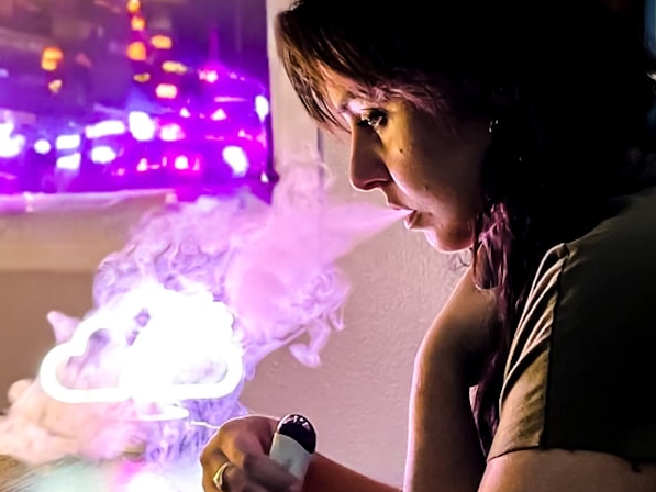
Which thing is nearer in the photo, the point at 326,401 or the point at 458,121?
the point at 458,121

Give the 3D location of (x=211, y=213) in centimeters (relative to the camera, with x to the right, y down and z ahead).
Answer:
(-17, -5, 151)

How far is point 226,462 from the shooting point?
1038 millimetres

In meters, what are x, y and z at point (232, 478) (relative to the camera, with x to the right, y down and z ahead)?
(-0.09, 0.22, 1.00)

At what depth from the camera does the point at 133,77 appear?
1.55 metres

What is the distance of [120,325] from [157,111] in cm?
33

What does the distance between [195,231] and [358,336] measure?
28cm

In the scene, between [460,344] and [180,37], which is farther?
[180,37]

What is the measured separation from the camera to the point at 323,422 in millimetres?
1529

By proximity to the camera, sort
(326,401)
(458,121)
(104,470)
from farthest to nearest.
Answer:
(326,401), (104,470), (458,121)

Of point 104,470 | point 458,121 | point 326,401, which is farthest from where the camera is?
point 326,401

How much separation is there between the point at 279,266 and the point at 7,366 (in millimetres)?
489

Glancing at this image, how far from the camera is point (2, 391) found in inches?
64.3

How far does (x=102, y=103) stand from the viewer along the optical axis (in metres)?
1.56

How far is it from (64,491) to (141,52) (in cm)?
67

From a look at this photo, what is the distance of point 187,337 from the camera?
136 cm

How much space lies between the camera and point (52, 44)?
1579 millimetres

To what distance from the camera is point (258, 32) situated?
151 cm

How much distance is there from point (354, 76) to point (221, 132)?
67cm

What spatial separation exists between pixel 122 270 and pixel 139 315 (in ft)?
0.48

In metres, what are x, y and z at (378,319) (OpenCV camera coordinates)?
(0.07, 0.10, 1.51)

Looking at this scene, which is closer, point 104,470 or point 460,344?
point 460,344

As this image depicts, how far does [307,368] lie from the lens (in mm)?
1531
